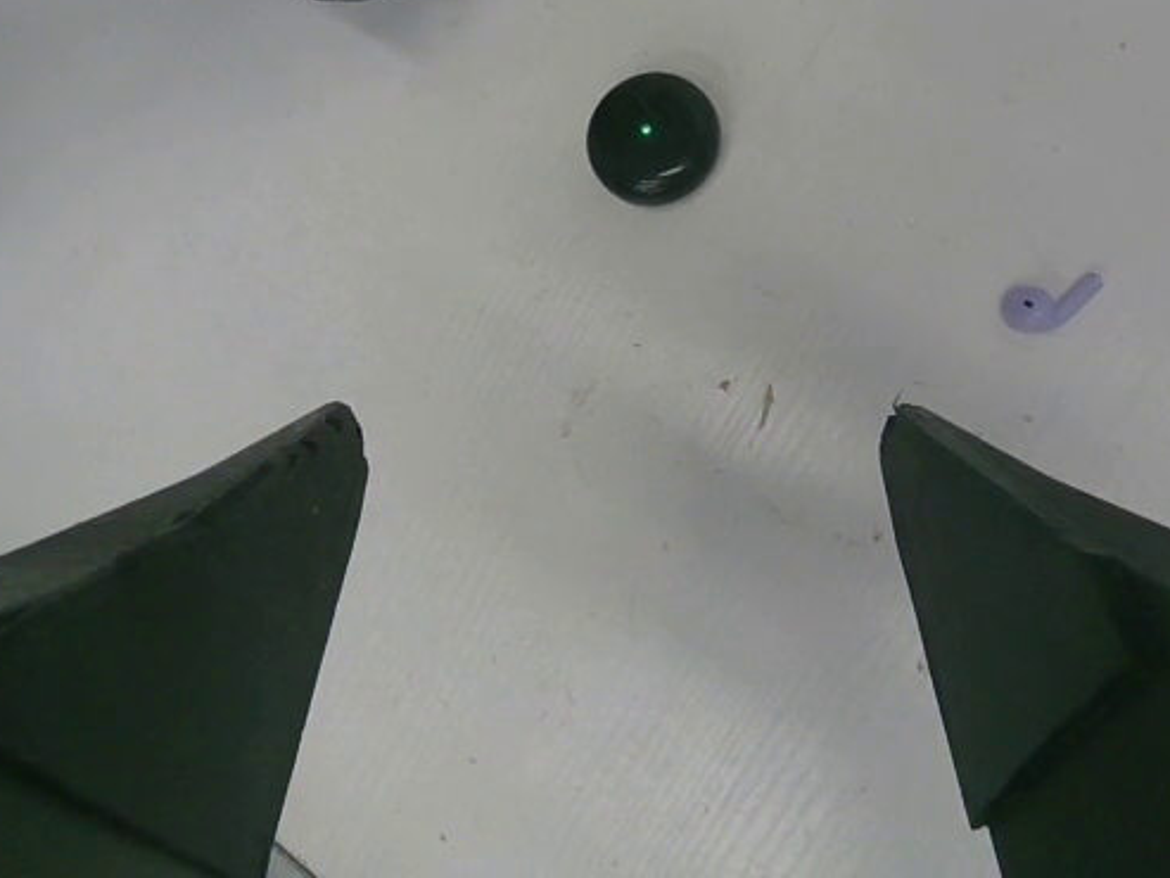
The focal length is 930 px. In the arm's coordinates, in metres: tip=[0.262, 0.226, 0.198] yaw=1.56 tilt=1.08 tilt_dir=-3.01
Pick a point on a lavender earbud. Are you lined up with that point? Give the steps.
Lavender earbud: pixel (1033, 309)
Where the gripper would land, going straight down: (757, 456)
Gap right in the image ≈ 0.091 m
Gap up in the image ≈ 0.047 m
Image right, in the arm's axes = (cos(yaw), sin(yaw)) = (cos(1.56), sin(1.56)) = (0.011, 1.000)
Image up, in the arm's axes = (-sin(yaw), cos(yaw)) = (-1.000, 0.011)
Move = gap right × image right + gap up × image up = 0.091 × (0.011, 1.000) + 0.047 × (-1.000, 0.011) = (-0.046, 0.092) m
Goal = tip + move = (0.262, 0.226) + (-0.046, 0.092) = (0.216, 0.318) m
Distance to move = √((-0.046)² + 0.092²) = 0.103 m
Lined up (within 0.02 m)? 0.103 ≥ 0.02, so no
